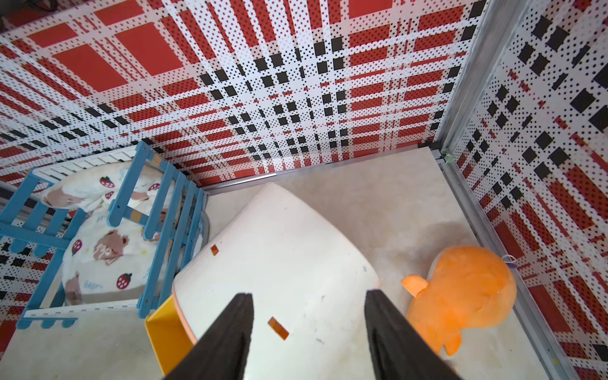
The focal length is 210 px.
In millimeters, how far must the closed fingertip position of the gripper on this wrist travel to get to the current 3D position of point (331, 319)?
150

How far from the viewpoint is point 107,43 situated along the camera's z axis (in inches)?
13.34

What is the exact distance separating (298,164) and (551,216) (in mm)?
516

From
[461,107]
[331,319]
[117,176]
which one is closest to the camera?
[331,319]

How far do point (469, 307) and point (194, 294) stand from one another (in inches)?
14.45

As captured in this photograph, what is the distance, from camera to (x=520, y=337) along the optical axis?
1.119 ft

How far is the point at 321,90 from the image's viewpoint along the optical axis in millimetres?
447

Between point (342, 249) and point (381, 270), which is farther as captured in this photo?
point (381, 270)

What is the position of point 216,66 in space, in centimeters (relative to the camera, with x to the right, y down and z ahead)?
(-16.5, -20.5, 39.0)

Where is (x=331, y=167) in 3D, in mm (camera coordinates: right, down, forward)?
(70, -50, 588)

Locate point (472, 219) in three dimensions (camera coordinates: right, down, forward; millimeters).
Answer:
(366, 67, 468)

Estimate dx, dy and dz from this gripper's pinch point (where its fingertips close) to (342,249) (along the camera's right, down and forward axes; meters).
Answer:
(0.039, 0.013, 0.139)

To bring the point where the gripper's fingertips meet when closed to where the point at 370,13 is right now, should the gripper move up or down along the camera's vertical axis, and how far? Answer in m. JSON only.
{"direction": "up", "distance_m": 0.308}

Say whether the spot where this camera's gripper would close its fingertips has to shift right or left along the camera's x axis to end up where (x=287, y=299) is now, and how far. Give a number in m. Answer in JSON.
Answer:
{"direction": "left", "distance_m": 0.020}

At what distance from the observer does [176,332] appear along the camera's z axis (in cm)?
32.0

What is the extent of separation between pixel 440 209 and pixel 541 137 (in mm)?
192

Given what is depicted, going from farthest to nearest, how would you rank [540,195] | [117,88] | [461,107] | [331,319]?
[461,107] → [117,88] → [540,195] → [331,319]

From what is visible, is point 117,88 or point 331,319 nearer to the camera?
point 331,319

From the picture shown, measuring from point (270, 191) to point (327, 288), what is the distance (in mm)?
131

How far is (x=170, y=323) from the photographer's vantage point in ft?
1.062

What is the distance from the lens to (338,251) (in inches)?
9.19

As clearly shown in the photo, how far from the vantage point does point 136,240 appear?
1.558 ft

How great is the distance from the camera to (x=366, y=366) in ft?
1.188

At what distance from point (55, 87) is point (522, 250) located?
915 mm

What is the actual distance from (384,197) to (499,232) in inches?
9.60

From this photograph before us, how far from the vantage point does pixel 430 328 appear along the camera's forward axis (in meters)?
0.322

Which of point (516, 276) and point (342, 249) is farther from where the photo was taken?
point (516, 276)
